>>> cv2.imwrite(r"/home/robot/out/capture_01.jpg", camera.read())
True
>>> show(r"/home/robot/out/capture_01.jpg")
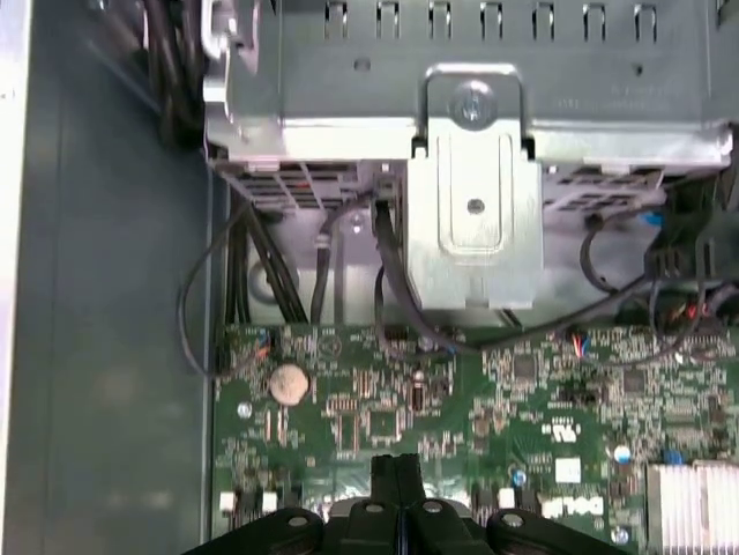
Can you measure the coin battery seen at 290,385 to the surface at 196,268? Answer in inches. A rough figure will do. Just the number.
3

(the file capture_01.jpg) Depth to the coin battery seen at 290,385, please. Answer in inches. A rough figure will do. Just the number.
9

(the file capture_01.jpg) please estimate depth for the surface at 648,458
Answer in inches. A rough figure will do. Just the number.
9

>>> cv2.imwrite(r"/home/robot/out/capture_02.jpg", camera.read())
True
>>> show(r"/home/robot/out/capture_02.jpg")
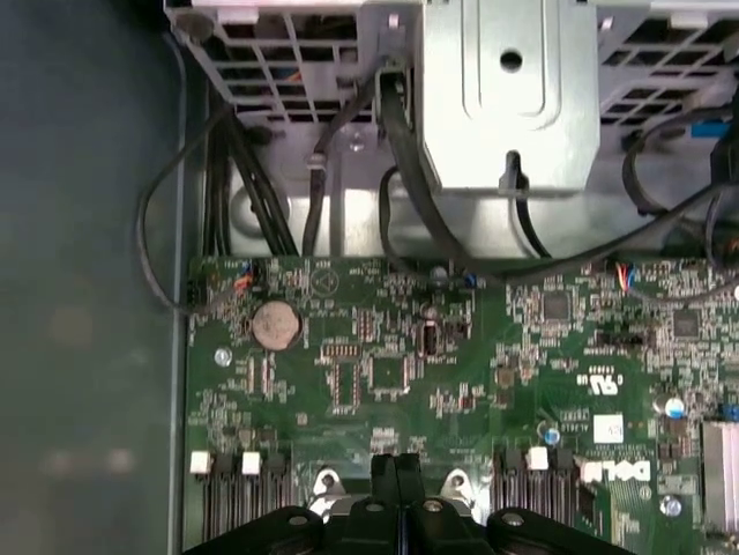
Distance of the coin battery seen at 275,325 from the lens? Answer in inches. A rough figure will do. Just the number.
8

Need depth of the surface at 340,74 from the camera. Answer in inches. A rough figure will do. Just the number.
7

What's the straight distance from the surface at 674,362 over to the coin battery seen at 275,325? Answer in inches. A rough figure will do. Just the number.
7

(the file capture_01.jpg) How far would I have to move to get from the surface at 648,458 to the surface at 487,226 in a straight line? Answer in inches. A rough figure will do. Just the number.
7

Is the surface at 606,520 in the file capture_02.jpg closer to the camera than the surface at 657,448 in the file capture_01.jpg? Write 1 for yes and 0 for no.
1

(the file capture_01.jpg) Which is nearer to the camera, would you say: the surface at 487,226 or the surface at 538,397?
surface at 487,226

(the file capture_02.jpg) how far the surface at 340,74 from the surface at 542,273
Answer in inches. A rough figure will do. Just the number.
4

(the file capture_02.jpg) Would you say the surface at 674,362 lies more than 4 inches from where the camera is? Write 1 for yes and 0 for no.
1

